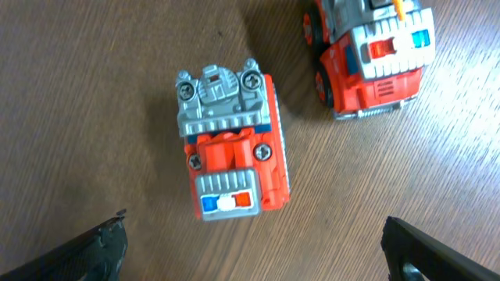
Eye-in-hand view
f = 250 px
**Question:** Report the depth value at the toy car near 228,116. Measure in mm.
**Answer:** 146 millimeters

**Question:** Can I get the width of the toy car near 228,116 (mm)?
**Answer:** 64 millimeters

